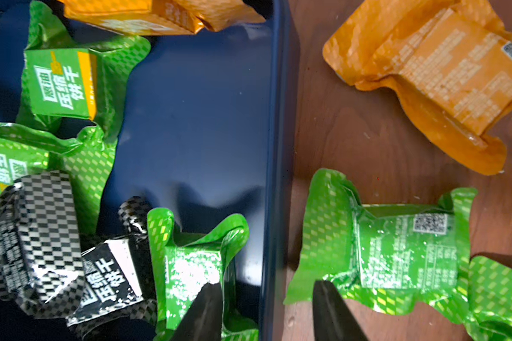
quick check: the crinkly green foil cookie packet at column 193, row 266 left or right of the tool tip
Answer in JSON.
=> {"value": "left"}
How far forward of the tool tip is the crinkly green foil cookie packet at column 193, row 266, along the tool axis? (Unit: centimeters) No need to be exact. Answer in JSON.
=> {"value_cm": 3}
